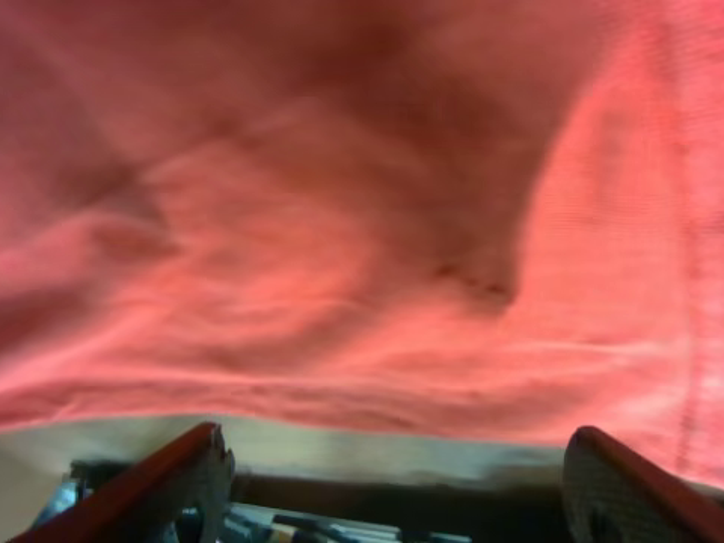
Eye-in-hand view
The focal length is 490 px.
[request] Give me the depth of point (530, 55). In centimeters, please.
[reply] 6.7 cm
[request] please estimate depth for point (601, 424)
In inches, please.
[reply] 5.6 in
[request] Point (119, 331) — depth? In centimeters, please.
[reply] 18.9 cm
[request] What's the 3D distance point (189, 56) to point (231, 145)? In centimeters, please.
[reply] 1.9 cm
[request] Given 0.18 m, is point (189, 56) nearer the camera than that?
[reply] yes
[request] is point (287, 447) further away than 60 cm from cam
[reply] no
